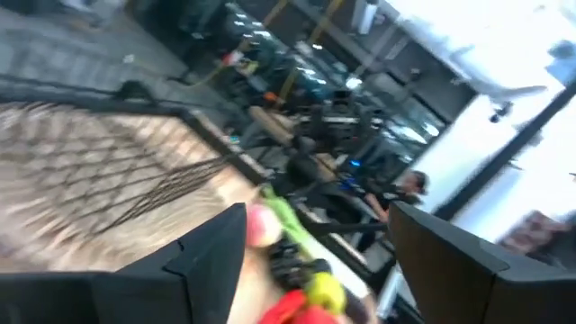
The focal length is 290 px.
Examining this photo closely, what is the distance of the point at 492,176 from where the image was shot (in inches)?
28.56

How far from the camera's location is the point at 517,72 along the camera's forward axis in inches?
155.20

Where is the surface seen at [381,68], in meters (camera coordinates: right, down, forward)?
(1.417, -1.508, 4.558)

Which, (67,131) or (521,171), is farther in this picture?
(521,171)

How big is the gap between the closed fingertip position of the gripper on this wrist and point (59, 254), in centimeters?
28.9

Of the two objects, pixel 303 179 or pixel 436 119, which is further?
pixel 436 119

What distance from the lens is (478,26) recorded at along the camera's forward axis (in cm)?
367.4

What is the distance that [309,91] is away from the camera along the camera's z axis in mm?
4352

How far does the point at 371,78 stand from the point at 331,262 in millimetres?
4370

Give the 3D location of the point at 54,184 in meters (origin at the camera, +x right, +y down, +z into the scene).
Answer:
(-0.274, 0.022, 0.334)

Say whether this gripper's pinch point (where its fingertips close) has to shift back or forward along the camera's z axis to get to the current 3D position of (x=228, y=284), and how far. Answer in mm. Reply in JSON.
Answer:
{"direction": "back", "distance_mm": 24}

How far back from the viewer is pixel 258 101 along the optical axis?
429.9cm

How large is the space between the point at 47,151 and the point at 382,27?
4921mm

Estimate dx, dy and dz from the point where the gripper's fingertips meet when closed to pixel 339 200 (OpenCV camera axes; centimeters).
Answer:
(41.6, 28.9, 243.7)

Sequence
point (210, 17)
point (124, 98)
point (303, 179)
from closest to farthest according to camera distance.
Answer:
point (124, 98) < point (303, 179) < point (210, 17)

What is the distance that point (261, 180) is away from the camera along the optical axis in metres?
0.820

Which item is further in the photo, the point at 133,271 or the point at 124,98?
the point at 124,98

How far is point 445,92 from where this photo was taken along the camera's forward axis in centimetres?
449.2

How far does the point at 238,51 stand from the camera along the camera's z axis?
4.341m

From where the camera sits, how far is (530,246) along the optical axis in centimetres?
273.5

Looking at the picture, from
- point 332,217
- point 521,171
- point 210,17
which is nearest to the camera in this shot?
point 332,217

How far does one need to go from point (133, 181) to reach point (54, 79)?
221.0cm

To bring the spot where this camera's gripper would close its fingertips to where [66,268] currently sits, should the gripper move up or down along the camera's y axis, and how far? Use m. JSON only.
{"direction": "down", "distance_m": 0.077}

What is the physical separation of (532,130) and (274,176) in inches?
25.76

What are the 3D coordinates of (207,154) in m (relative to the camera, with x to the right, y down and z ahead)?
(-0.212, -0.027, 0.740)

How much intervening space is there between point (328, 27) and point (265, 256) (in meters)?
4.594

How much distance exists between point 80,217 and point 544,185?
4.418 metres
